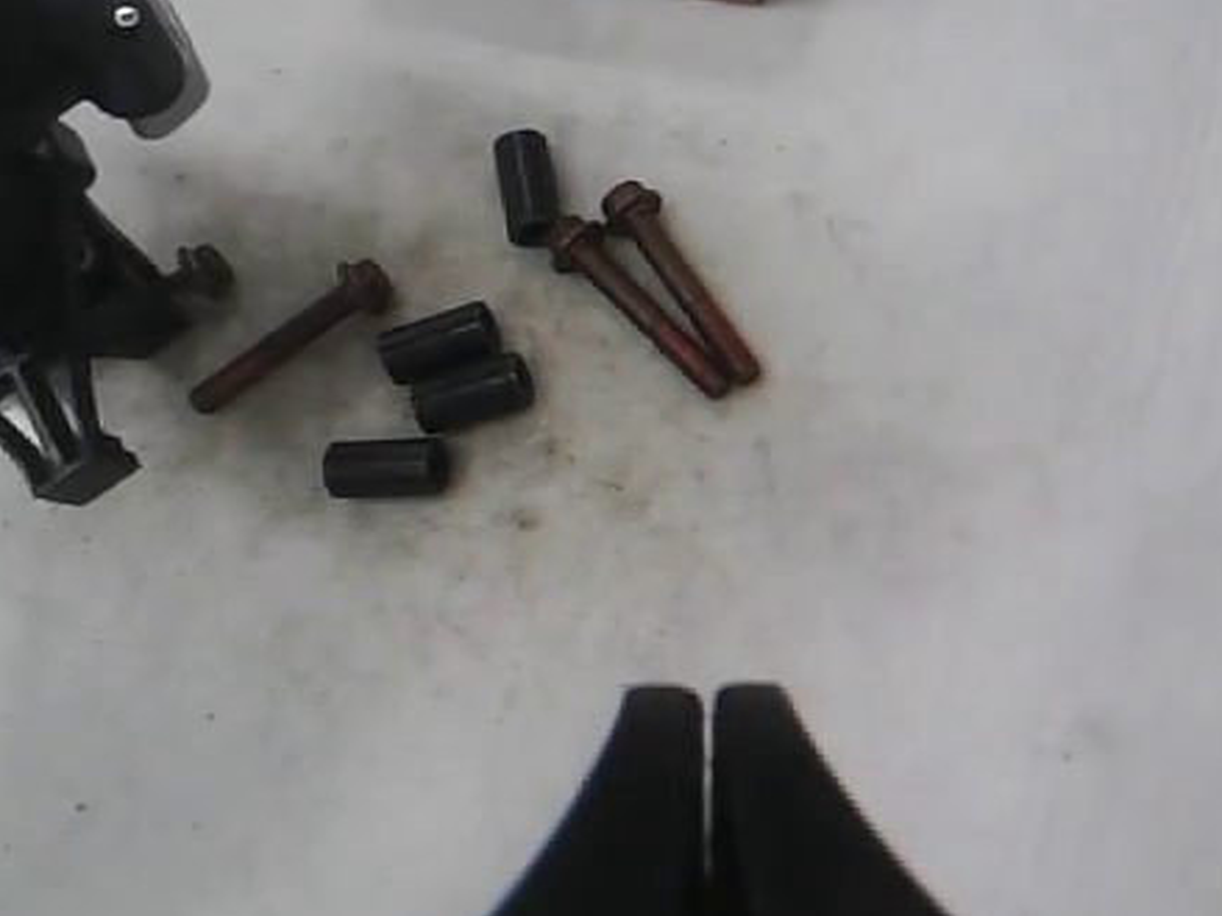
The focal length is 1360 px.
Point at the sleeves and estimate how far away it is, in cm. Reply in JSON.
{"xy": [443, 338], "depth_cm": 41.9}
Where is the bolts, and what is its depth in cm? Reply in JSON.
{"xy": [683, 285], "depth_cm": 41.2}
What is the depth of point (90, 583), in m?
0.438
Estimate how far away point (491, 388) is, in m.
0.411
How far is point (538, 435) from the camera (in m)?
0.419
